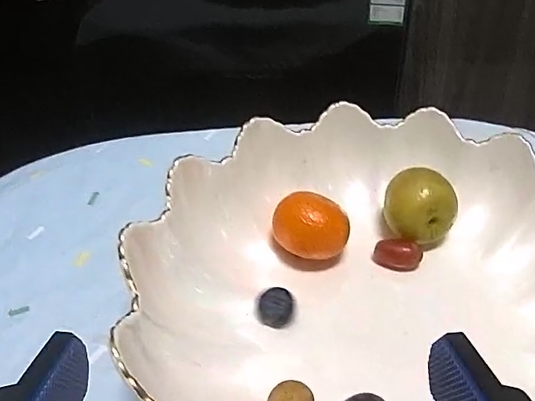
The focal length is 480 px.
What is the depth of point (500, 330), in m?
0.250
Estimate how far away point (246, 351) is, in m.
0.247
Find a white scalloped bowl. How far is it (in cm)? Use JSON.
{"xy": [528, 274], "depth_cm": 27.0}
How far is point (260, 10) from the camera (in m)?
0.506
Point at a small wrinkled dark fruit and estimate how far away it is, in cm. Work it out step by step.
Pixel: (401, 255)
Edges: (373, 251), (422, 258)
Span in pixels = sqrt((422 - 373)^2 + (258 - 251)^2) = 49 px
Actual span ≈ 3.1 cm
Distance = focal length * actual span / span in pixels = 480 * 3.1 / 49 = 30.4 cm
